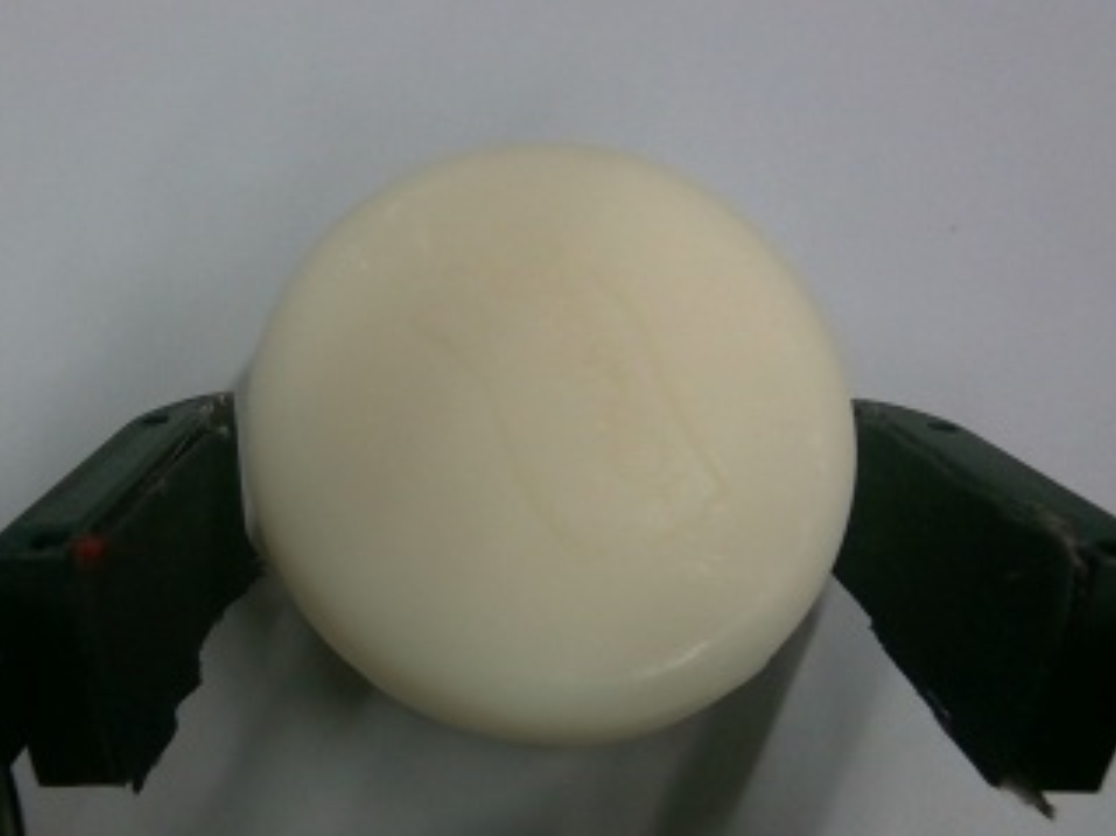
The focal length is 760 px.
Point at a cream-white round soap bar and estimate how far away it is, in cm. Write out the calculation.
Position in the image: (551, 407)
Endpoints: (250, 444), (851, 444)
Span in pixels = 851 - 250 = 601 px
True span: about 6.2 cm
Depth = focal length * true span / span in pixels = 760 * 6.2 / 601 = 7.8 cm
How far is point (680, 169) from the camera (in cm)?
12.7
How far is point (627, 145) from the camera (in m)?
0.128
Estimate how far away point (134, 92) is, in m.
0.129
